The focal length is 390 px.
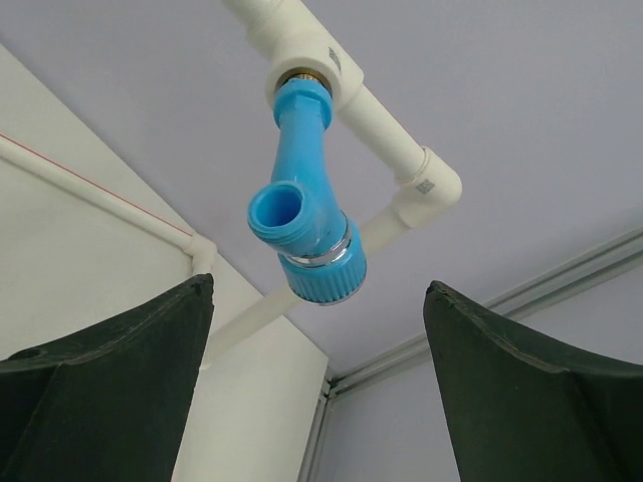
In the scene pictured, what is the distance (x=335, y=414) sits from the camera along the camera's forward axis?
679mm

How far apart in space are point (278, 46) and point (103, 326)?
0.149 m

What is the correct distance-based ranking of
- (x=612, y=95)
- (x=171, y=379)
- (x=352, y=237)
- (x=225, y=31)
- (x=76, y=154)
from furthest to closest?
(x=76, y=154) → (x=225, y=31) → (x=612, y=95) → (x=352, y=237) → (x=171, y=379)

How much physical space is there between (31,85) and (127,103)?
0.130 meters

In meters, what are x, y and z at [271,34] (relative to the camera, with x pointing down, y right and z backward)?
(-0.098, -0.024, -0.186)

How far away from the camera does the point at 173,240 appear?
58.0 cm

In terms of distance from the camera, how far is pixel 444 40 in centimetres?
43.6

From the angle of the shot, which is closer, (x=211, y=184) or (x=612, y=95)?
(x=612, y=95)

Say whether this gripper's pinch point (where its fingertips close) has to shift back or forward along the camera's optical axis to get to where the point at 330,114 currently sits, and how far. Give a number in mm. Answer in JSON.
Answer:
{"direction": "forward", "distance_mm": 31}

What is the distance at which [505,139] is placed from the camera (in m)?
0.473

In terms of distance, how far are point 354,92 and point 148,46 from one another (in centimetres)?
42.4

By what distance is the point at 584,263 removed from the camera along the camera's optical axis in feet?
1.679

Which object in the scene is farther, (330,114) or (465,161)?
(465,161)

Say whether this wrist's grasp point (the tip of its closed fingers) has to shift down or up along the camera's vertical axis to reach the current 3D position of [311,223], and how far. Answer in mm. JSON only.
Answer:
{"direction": "up", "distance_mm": 24}

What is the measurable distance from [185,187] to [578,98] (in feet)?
1.745

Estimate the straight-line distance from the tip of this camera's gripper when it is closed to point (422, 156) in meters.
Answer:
0.150

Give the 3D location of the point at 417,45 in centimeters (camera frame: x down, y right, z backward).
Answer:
(-22.2, 10.8, -44.5)

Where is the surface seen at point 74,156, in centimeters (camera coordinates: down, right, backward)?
(-11.6, -34.0, -53.4)

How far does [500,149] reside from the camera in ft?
1.577

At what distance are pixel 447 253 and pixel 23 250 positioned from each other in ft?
1.717

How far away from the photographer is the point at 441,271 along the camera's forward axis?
0.585 metres

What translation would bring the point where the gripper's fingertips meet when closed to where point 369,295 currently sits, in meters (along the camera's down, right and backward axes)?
(0.071, 0.077, -0.484)

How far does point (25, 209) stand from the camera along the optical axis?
0.443m

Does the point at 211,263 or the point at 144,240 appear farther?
the point at 211,263

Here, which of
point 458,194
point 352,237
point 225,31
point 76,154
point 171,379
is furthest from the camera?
point 76,154

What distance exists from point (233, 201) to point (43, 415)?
0.552 metres

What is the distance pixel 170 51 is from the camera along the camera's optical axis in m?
0.509
